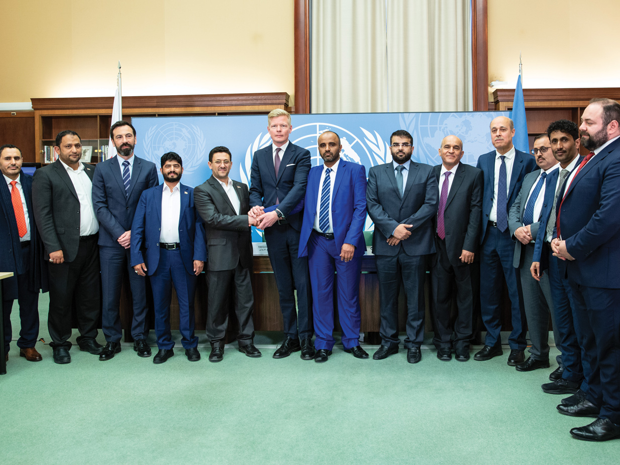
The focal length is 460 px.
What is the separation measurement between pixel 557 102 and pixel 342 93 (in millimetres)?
3228

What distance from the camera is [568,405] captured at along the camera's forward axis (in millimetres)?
2529

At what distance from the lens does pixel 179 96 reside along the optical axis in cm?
716

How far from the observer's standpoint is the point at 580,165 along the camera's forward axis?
233 cm

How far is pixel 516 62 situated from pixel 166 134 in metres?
5.46

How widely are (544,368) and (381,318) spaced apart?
118 centimetres

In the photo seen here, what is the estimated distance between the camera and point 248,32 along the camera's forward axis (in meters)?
7.62

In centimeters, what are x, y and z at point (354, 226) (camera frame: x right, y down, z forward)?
(33, -4, 341)

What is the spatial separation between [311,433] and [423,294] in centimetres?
157

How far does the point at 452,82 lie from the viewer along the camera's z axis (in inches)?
285

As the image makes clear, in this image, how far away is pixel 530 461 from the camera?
2043 mm

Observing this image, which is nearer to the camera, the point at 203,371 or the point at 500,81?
the point at 203,371

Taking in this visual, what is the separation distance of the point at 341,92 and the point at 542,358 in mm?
5358

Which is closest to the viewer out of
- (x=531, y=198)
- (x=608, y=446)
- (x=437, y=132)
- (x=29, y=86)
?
(x=608, y=446)

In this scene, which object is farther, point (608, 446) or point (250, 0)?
point (250, 0)

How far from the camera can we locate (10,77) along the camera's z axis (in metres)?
8.22

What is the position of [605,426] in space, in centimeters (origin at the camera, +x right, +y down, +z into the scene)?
(141, 93, 221)

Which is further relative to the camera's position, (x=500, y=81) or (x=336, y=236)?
(x=500, y=81)

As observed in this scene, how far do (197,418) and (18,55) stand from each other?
27.3 ft

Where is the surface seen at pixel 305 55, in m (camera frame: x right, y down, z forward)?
(-0.07, -2.82, 7.40)

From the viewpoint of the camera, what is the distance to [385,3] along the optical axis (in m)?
7.32

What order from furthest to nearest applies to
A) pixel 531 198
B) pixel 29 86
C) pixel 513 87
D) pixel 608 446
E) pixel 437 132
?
pixel 29 86 → pixel 513 87 → pixel 437 132 → pixel 531 198 → pixel 608 446

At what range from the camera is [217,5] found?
300 inches
